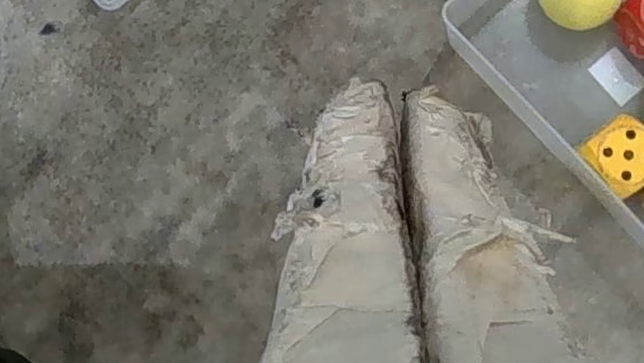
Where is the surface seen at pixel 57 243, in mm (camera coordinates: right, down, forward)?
(-216, 50, 597)

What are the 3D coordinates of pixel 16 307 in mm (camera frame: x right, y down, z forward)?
(-248, 102, 596)

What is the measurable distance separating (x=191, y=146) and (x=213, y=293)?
0.119 m

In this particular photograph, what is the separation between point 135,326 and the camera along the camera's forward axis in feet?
1.931

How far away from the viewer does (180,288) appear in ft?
1.929

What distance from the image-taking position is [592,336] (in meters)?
0.567

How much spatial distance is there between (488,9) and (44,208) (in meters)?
0.395

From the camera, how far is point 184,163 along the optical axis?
593 millimetres

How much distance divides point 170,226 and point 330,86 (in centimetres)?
17.2

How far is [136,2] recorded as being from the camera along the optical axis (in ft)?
1.980

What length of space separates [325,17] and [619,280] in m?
0.313

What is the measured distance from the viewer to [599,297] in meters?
0.566

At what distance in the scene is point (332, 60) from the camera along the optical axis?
58.9cm

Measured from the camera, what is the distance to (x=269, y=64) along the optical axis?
593 millimetres

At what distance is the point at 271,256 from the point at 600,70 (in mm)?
303

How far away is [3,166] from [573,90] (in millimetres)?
468

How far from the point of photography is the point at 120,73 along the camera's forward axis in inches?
23.65

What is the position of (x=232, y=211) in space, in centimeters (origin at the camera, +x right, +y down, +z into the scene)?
(-7.1, 2.4, 58.8)
